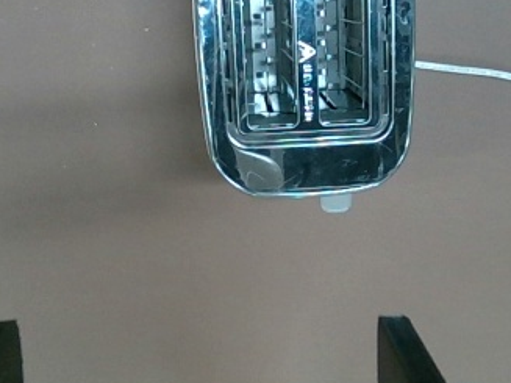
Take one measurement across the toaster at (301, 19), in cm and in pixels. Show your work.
True size ≈ 15.6 cm
Endpoints: (195, 23), (415, 16)
Size in pixels = √((415 − 195)² + (23 − 16)²) = 220 px
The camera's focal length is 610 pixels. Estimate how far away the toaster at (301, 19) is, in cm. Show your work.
Distance = focal length × true size / size in pixels = 610 × 15.6 / 220 = 43.3 cm
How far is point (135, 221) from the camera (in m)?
0.638
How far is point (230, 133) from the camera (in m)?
0.437
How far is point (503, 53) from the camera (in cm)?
61.0
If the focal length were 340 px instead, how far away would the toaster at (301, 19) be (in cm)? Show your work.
Distance = focal length × true size / size in pixels = 340 × 15.6 / 220 = 24.1 cm
